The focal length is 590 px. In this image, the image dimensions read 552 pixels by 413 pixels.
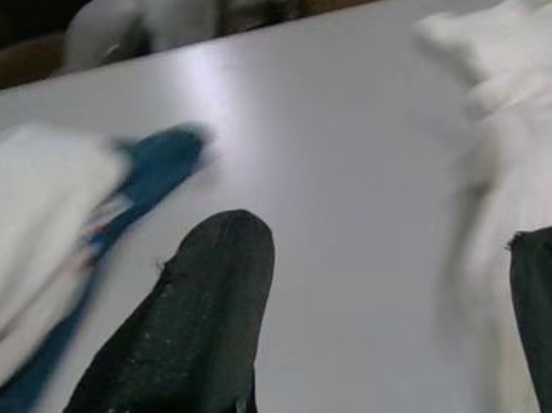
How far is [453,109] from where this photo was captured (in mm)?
443

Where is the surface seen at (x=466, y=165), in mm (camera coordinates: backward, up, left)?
(-380, 27, -128)

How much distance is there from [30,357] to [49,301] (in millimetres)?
32

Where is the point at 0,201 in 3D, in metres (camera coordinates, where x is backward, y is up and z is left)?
(-0.387, 0.003, 0.173)

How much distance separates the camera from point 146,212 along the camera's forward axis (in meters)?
0.418

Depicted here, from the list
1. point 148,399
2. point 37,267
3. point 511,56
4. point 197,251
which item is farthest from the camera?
point 511,56

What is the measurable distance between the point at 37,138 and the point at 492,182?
333mm

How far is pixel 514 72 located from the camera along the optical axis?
440 millimetres

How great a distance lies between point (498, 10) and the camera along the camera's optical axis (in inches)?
22.23

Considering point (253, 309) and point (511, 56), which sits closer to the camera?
point (253, 309)

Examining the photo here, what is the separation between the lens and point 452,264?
0.311m

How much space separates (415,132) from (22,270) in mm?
274

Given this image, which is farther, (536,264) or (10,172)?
(10,172)

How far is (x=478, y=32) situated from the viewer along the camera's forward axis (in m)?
0.518

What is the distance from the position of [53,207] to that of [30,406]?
134 millimetres

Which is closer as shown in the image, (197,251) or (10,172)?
(197,251)

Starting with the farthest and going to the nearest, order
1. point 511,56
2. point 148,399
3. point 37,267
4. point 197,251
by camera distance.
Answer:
point 511,56
point 37,267
point 197,251
point 148,399

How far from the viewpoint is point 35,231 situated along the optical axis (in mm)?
360

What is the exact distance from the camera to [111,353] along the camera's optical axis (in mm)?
68

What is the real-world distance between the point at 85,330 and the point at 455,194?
233 millimetres

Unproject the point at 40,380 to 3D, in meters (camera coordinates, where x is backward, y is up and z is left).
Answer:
(-0.300, -0.086, 0.115)

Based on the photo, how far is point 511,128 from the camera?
33.1 centimetres

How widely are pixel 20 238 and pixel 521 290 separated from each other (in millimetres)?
319
